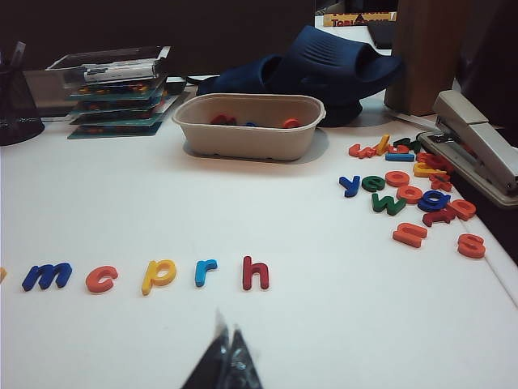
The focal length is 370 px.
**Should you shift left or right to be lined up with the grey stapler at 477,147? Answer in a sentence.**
Aligning the TCP with the grey stapler at 477,147 requires a shift to the right.

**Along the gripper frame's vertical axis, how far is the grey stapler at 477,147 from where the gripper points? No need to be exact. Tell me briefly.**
The gripper should go 7 centimeters down.

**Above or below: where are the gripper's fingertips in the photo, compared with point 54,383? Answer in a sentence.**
In the photo, the gripper's fingertips are above point 54,383.

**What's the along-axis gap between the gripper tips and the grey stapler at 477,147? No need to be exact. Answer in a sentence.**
To be level with the grey stapler at 477,147, the gripper must still advance 28 centimeters.

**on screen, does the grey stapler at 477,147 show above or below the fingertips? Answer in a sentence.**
The grey stapler at 477,147 appears above the fingertips in the image.

